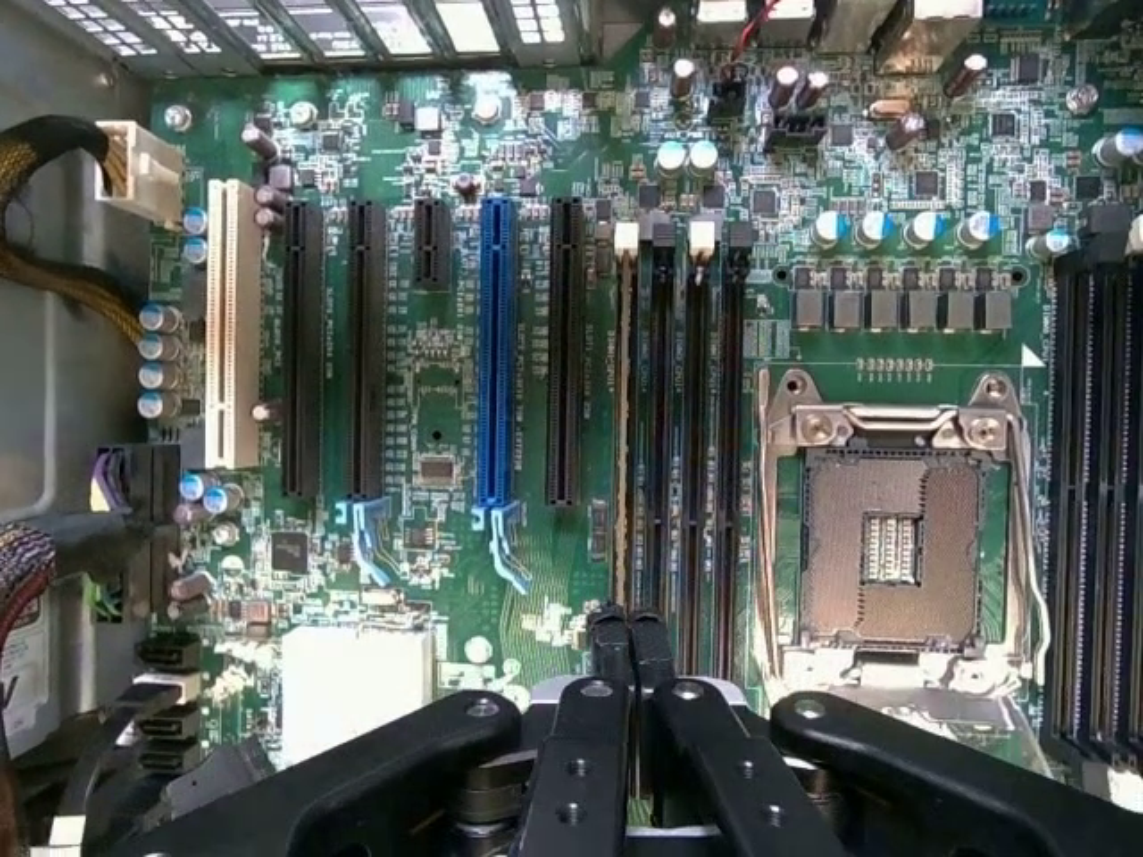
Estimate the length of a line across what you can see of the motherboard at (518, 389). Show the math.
Physical size ≈ 27.2 cm
Opposite edges: (145, 386), (1060, 394)
Apparent size = sqrt((1060 - 145)^2 + (394 - 386)^2) = 915 px
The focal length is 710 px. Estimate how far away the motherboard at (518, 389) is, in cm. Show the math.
Distance from the camera = focal length * physical size / apparent size = 710 * 27.2 / 915 = 21.1 cm
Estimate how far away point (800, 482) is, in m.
0.205
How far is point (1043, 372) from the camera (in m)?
0.199
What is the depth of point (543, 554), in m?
0.214
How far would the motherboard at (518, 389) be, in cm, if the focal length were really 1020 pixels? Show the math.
Distance from the camera = focal length * physical size / apparent size = 1020 * 27.2 / 915 = 30.3 cm
